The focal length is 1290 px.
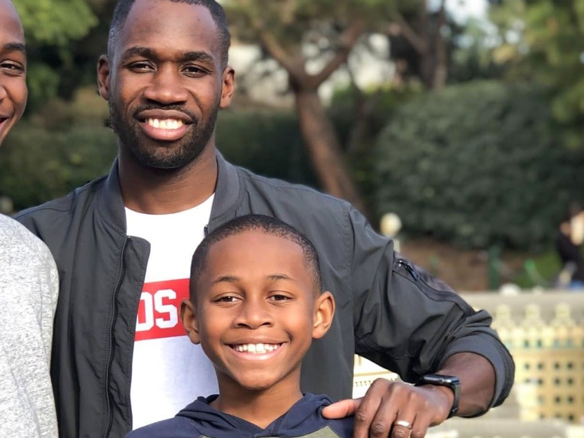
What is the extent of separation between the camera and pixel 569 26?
2113cm

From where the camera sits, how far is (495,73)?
1238 inches

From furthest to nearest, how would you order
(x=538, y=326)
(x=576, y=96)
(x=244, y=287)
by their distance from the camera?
(x=576, y=96), (x=538, y=326), (x=244, y=287)

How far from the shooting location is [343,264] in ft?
10.5

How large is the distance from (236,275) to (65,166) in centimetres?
2448

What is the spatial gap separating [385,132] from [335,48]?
1.92 m

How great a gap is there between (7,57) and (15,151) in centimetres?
2425

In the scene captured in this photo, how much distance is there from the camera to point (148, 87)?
315 cm

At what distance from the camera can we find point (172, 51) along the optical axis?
10.4ft

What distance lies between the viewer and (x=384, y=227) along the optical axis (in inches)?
764

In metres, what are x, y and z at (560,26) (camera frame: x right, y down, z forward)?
(4.36, -3.12, 21.08)

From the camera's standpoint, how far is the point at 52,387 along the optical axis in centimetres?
311

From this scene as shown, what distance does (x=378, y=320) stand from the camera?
325 cm

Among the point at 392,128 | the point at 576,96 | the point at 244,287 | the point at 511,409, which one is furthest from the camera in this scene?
the point at 392,128

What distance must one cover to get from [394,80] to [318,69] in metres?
2.82

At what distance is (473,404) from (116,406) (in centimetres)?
84

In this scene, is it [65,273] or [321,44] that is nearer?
[65,273]

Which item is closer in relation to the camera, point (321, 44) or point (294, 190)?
point (294, 190)

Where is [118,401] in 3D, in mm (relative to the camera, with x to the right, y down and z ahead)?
(-412, 433, 3066)

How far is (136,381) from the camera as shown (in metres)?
3.10

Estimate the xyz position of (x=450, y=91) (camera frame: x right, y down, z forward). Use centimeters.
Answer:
(306, -246, 2498)

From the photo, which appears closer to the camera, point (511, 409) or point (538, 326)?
point (511, 409)

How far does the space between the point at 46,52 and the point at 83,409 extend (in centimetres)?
1885
